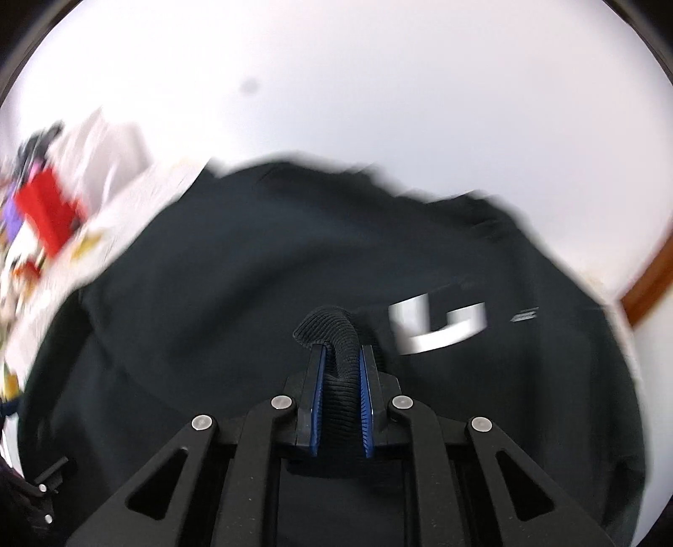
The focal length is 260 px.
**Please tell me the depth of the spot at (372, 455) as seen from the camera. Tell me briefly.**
The camera is 66mm from the spot at (372, 455).

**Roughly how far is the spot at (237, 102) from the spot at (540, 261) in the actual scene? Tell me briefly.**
My estimate is 471mm.

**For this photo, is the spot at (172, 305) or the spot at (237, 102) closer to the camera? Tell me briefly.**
That would be the spot at (172, 305).

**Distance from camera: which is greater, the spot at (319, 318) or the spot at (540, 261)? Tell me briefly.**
The spot at (540, 261), by depth.

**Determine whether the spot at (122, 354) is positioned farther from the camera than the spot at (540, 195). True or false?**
False.

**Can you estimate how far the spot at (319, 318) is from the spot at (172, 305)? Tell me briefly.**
Straight line: 127mm.

